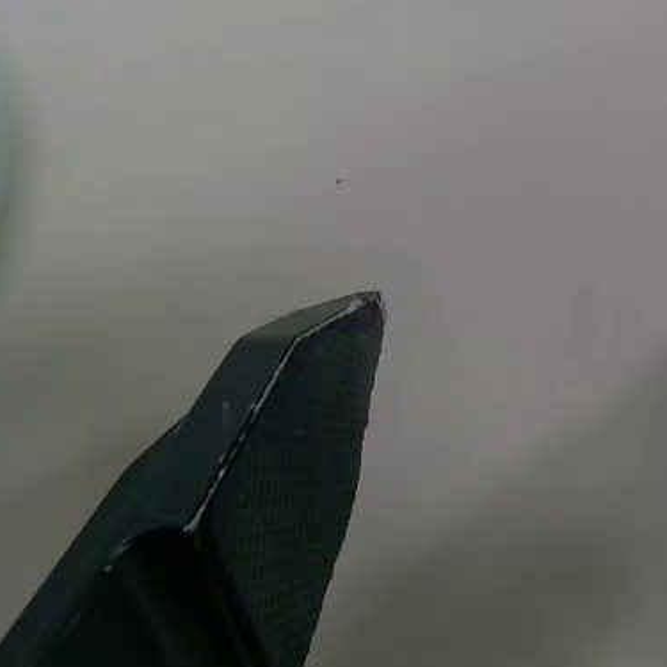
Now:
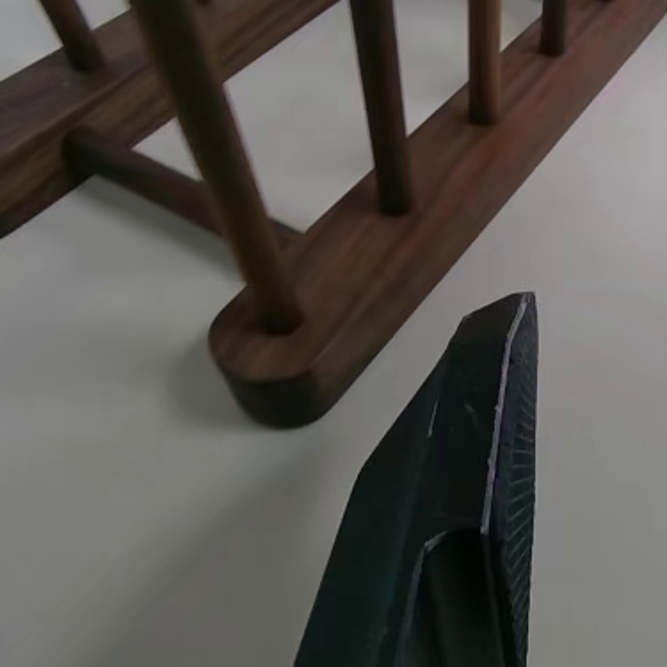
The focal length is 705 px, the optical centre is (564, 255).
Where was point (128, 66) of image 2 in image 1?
out of view
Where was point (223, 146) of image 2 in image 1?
out of view
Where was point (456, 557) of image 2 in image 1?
on the gripper
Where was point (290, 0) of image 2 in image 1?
out of view
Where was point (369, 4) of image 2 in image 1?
out of view
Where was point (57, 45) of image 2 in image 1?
out of view
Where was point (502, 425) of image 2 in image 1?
on the gripper
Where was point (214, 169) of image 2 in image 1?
out of view
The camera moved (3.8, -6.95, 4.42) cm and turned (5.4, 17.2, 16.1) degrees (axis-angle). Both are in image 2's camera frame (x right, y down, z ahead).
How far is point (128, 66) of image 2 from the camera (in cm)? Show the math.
In image 1: out of view, so can't triangulate
Depth ≈ 18.7 cm
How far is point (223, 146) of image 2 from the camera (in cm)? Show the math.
In image 1: out of view, so can't triangulate
Depth ≈ 10.8 cm
